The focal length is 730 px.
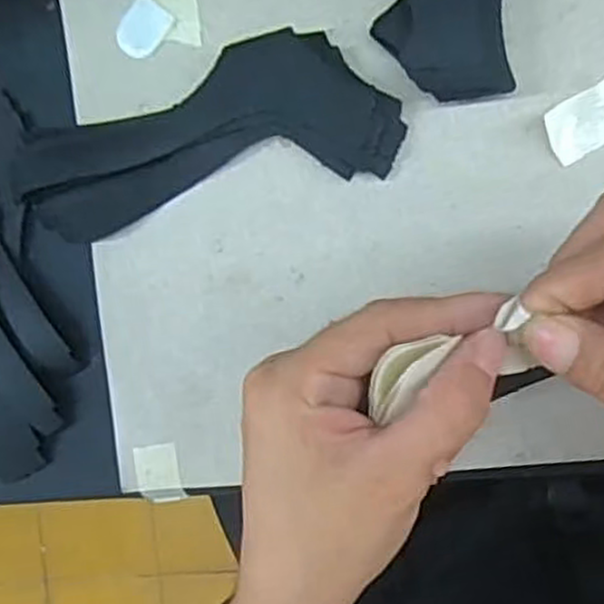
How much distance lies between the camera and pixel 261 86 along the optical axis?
14.23 inches

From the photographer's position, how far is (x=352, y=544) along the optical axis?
0.209 meters

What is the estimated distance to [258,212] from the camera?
1.238 ft

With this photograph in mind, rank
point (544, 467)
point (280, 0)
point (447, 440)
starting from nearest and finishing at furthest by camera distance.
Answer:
1. point (447, 440)
2. point (544, 467)
3. point (280, 0)

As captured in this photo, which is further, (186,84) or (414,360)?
(186,84)

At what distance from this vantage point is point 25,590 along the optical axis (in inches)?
48.15

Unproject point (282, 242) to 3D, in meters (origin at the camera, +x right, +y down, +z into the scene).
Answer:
(-0.009, -0.030, 0.374)

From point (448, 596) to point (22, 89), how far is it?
36.7 centimetres

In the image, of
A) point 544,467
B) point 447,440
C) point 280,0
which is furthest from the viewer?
point 280,0

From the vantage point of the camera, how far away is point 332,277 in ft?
1.212

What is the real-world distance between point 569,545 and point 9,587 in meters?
1.116

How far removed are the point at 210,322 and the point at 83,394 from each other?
0.261ft

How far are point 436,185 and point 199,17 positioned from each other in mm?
149

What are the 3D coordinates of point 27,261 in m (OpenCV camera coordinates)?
(-0.143, -0.021, 0.399)

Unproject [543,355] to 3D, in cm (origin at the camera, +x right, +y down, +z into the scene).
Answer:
(7.2, 1.6, 21.1)

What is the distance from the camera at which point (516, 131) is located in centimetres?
35.0

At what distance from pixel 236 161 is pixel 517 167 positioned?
0.140 metres

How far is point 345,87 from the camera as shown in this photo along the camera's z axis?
13.98 inches

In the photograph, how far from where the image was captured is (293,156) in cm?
37.2

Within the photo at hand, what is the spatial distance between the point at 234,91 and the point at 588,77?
170mm

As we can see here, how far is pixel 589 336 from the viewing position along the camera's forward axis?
0.202 metres

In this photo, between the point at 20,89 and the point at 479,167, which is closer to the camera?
the point at 479,167
